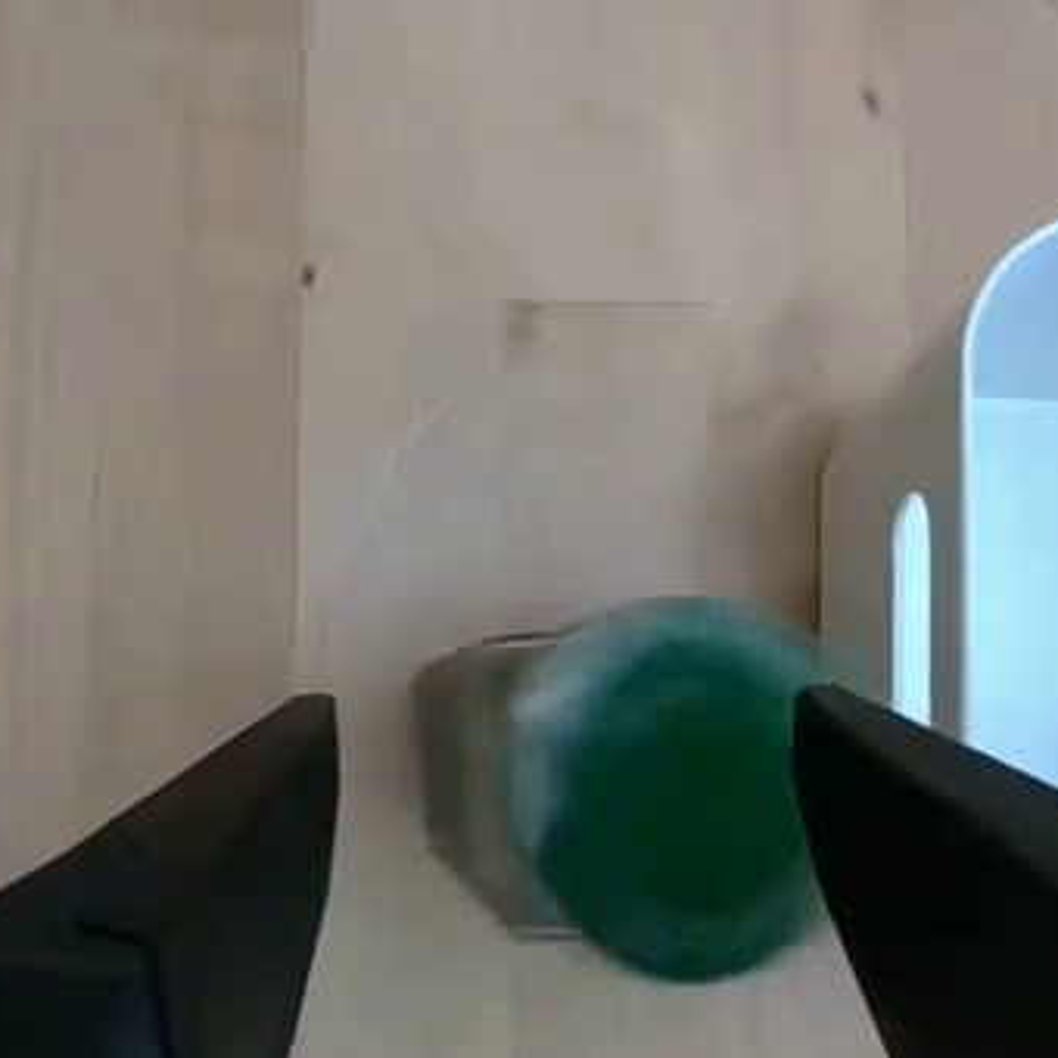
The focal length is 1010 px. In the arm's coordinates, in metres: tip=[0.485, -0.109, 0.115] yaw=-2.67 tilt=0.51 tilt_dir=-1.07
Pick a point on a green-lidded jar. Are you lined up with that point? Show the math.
Green-lidded jar: pixel (661, 791)
Where the gripper would land: (552, 734)
Offset right in the image ≈ 0.012 m
Offset up in the image ≈ -0.006 m
Image right, in the arm's axes = (cos(yaw), sin(yaw)) = (cos(-2.67), sin(-2.67)) = (-0.891, -0.454)
Image up, in the arm's axes = (-sin(yaw), cos(yaw)) = (0.454, -0.891)
Move = offset right · image right + offset up · image up = 0.012 · (-0.891, -0.454) + (-0.006) · (0.454, -0.891) = (-0.013, 0.000) m
New position = tip + move = (0.485, -0.109) + (-0.013, 0.000) = (0.472, -0.109) m
Distance to move = √((-0.013)² + 0.000²) = 0.013 m
Lined up (within 0.02 m)? 0.013 < 0.02, so yes
